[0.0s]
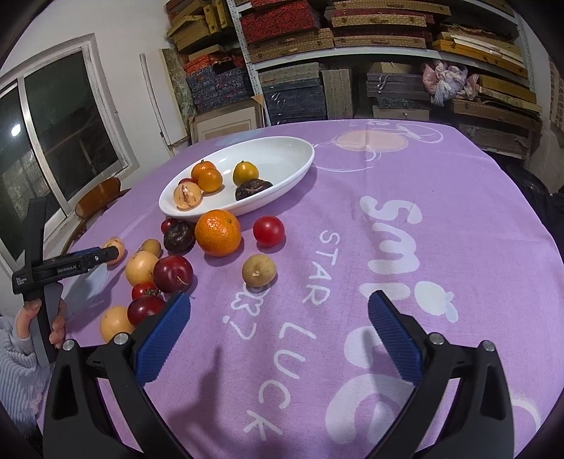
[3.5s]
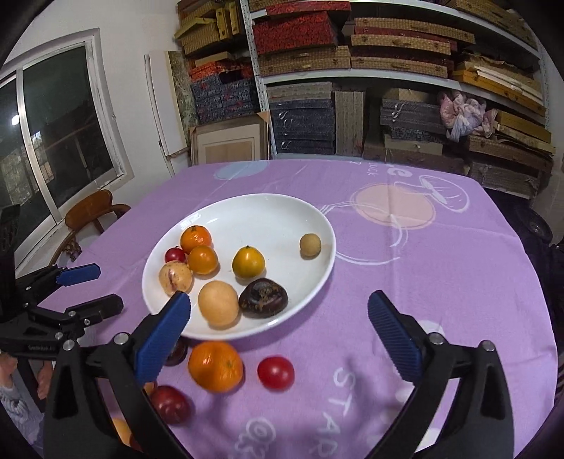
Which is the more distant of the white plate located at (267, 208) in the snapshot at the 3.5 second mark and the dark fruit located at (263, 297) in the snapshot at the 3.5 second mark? The white plate.
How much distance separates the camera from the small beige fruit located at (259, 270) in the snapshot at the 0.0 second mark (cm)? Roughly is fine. 17 centimetres.
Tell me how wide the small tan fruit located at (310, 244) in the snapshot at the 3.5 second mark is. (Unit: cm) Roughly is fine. 3 centimetres.
